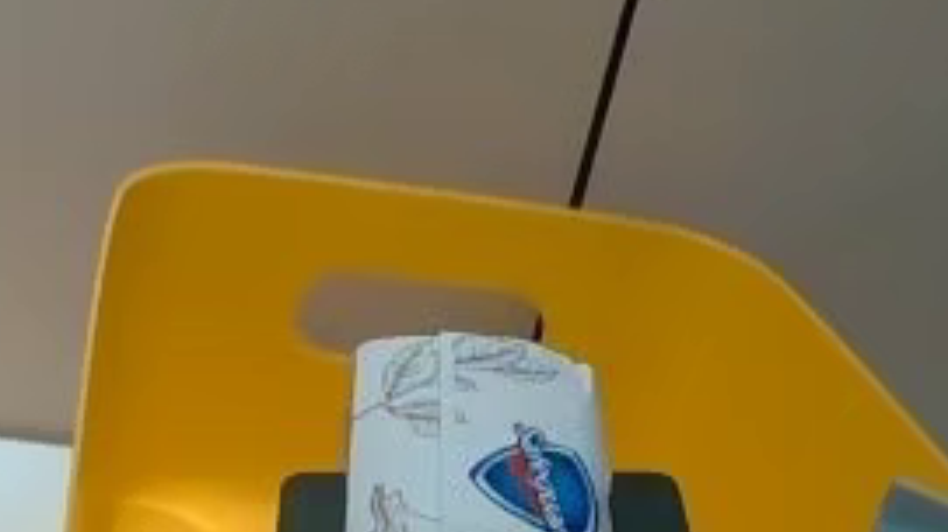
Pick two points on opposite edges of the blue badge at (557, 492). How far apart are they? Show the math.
Physical size ≈ 1.4 cm
Edge pixels: (500, 452), (597, 521)
Size in the image = √((597 - 500)² + (521 - 452)²) = 119 px
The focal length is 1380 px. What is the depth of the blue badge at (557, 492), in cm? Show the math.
Depth = focal length · physical size / size in the image = 1380 · 1.4 / 119 = 16.2 cm
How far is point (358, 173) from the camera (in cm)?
43.8
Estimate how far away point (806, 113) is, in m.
0.441
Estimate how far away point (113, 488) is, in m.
0.432
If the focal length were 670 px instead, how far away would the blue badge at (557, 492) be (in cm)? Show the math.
Depth = focal length · physical size / size in the image = 670 · 1.4 / 119 = 7.9 cm
